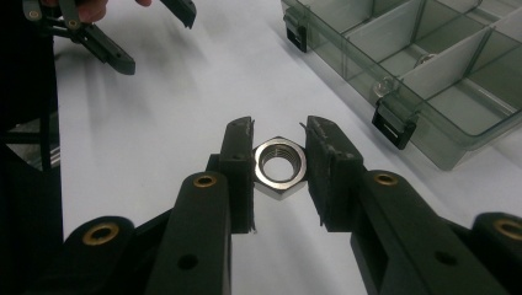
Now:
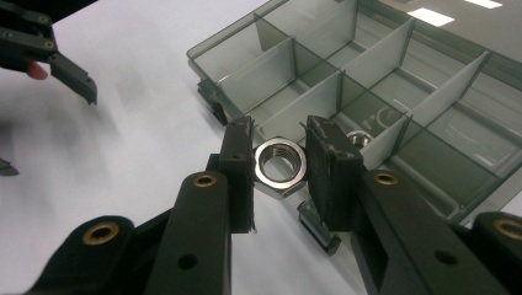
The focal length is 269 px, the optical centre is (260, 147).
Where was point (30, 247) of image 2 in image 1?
[134, 137]
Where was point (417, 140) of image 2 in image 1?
[496, 54]
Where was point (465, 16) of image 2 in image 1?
out of view
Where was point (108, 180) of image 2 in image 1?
[197, 92]
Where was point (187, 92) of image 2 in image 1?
[266, 28]
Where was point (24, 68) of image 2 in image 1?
out of view
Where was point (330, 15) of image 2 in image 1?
out of view
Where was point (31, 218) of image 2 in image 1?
[134, 117]
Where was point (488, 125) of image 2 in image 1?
out of view
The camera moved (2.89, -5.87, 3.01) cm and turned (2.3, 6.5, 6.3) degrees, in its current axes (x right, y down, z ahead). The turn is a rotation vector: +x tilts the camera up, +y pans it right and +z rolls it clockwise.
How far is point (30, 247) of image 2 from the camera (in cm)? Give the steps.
In image 1: (134, 137)
Lens distortion: small
Without the rotation = (134, 137) rotated by (-2.3, -6.5, -6.3) degrees = (95, 164)
Shift in y = 164 - 247 = -83 px
Pixels from centre = 164 - 147 = 17 px
Depth = (focal length × move down - pixels from centre × move ahead) / shift = (269 × (-5.87) - 17 × 3.01) / (-83) = (-1579.03 - 51.17) / (-83) = -1630.2 / (-83) = 19.6 cm
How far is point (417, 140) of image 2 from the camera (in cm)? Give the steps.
In image 1: (496, 54)
Lens distortion: small
Without the rotation = (496, 54) rotated by (-2.3, -6.5, -6.3) degrees = (434, 52)
Shift in y = 52 - 140 = -88 px
Pixels from centre = 52 - 147 = -95 px
Depth = (focal length × move down - pixels from centre × move ahead) / shift = (269 × (-5.87) - (-95) × 3.01) / (-88) = (-1579.03 - (-285.95)) / (-88) = -1293.08 / (-88) = 14.7 cm
